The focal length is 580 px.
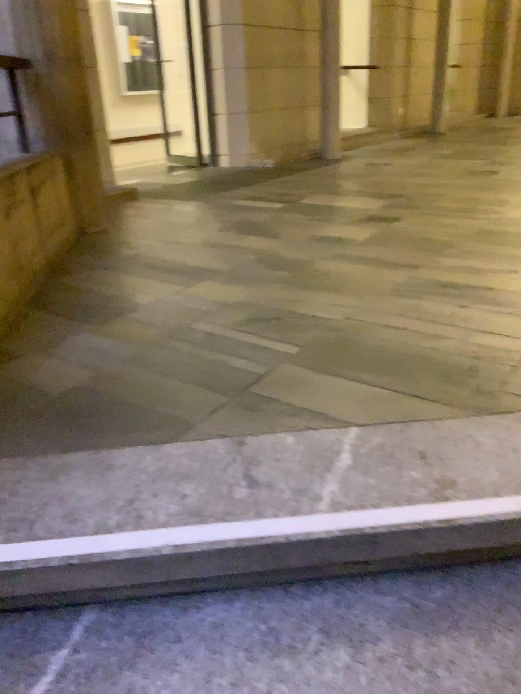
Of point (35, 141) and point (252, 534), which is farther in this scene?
point (35, 141)

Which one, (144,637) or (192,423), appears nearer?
(144,637)

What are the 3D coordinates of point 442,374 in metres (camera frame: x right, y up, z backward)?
(0.52, -0.10, -1.64)

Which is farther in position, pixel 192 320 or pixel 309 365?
pixel 192 320

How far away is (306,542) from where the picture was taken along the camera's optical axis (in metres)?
1.10

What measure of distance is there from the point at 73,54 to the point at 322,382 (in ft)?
8.44

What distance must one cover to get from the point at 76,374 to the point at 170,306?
1.95 feet

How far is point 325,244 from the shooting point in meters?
3.02

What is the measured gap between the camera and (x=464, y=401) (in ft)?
4.97

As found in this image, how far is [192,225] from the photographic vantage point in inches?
138

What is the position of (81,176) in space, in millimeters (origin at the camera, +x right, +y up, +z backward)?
(-1013, 930, -3312)

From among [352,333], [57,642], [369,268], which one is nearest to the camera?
[57,642]

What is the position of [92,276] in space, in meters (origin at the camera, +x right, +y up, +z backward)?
(-0.77, 0.29, -2.66)

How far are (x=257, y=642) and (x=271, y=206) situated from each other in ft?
10.7

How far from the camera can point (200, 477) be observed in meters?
1.27

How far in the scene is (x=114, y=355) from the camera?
73.7 inches

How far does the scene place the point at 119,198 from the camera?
4.23 meters

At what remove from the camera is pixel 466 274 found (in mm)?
2484

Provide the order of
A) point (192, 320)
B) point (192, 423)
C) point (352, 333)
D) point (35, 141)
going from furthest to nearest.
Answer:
1. point (35, 141)
2. point (192, 320)
3. point (352, 333)
4. point (192, 423)

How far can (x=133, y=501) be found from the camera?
1206 mm

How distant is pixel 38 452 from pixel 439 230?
251 cm

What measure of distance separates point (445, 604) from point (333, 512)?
0.89 feet

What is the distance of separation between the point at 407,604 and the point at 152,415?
0.76 metres
